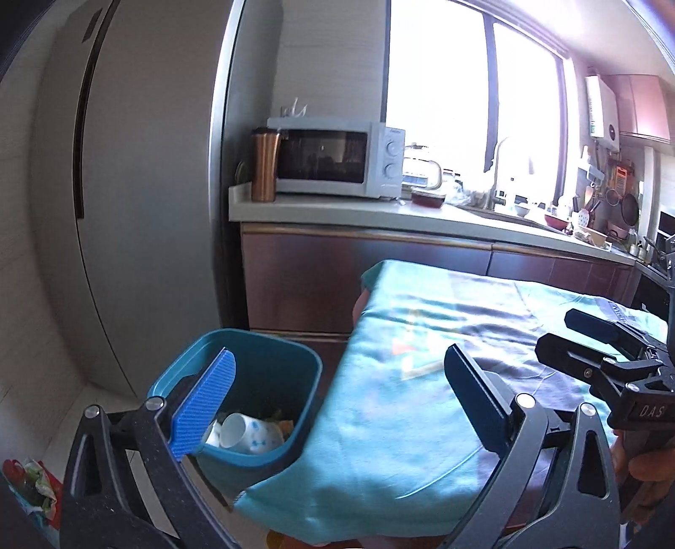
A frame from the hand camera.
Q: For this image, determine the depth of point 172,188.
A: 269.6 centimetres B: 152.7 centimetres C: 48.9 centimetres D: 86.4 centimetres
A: C: 48.9 centimetres
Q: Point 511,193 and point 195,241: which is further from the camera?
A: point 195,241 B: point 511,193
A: B: point 511,193
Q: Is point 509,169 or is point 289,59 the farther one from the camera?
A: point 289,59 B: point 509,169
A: B: point 509,169
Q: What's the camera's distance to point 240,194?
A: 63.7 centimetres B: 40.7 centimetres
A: A: 63.7 centimetres
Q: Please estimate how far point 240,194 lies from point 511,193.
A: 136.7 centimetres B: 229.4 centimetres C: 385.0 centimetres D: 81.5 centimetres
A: A: 136.7 centimetres
